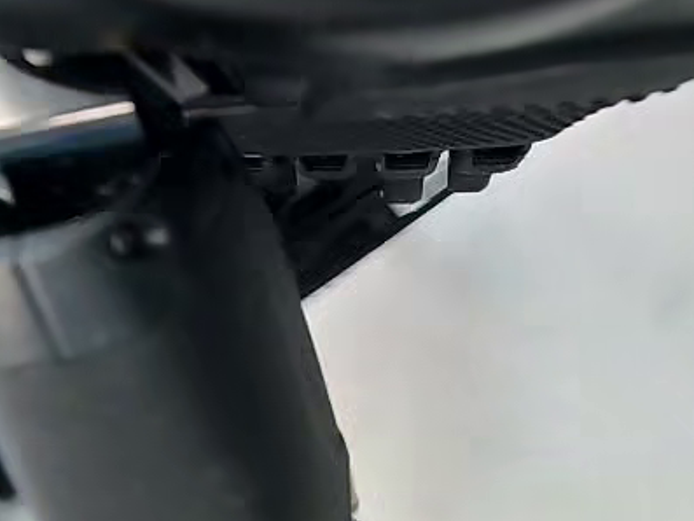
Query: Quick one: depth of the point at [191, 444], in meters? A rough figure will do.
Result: 0.05 meters
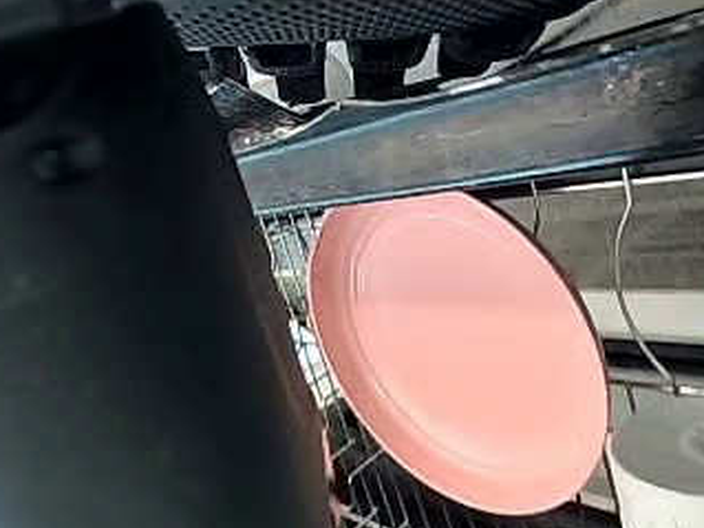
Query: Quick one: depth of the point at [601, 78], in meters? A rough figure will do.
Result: 0.11 meters
